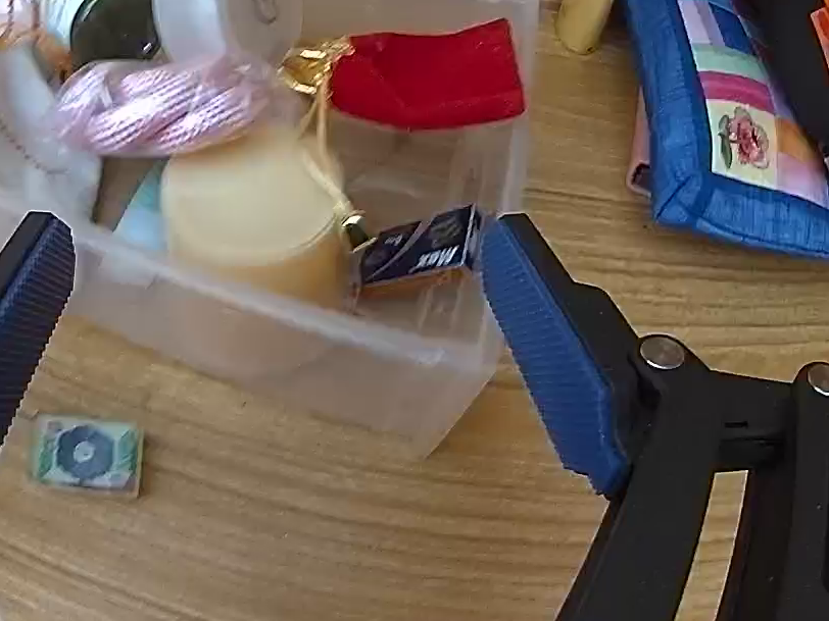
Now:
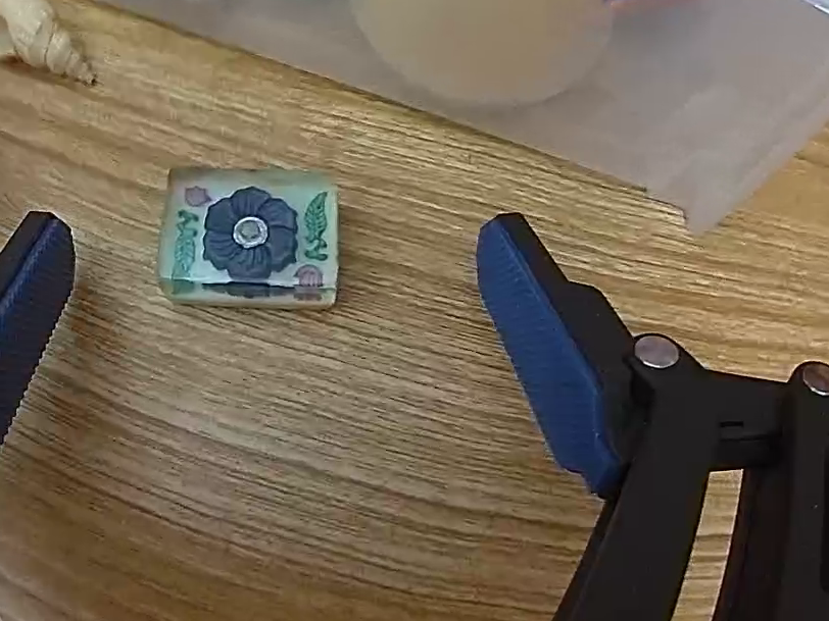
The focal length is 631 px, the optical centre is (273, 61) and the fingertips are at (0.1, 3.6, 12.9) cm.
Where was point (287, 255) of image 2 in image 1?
[105, 467]
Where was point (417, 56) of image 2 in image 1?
[199, 344]
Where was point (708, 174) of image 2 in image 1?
[418, 423]
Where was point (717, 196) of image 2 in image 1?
[423, 439]
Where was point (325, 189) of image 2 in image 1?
[132, 428]
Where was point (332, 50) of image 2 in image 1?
[146, 334]
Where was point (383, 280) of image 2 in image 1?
[174, 483]
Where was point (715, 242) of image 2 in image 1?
[439, 463]
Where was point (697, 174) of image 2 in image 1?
[411, 422]
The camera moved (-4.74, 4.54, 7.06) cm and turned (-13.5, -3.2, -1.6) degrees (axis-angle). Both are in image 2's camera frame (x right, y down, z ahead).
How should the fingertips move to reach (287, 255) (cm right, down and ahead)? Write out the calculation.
Match in image 1: (105, 467)
Lens distortion: too large to triangulate
Estimated depth ≈ 11.6 cm
Right of the camera = (x - centre x) * depth / focal length = (287 - 273) * 11.6 / 631 = 0.3 cm
Down from the camera = (y - centre y) * depth / focal length = (255 - 61) * 11.6 / 631 = 3.6 cm
Offset = (right, down, depth) - fingertips = (0.3, 3.6, 11.6) - (0.1, 3.6, 12.9) = (0.2, 0.0, -1.3) cm
If I closed now, would that point be between the fingertips? yes
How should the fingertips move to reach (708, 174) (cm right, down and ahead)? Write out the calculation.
Match in image 1: (418, 423)
Lens distortion: too large to triangulate
Estimated depth ≈ 11.3 cm
Right of the camera ≈ 9.5 cm
Down from the camera ≈ 2.5 cm
Offset = (right, down, depth) - fingertips = (9.5, 2.5, 11.3) - (0.1, 3.6, 12.9) = (9.4, -1.1, -1.6) cm
If I closed now, would that point be between the fingertips? no
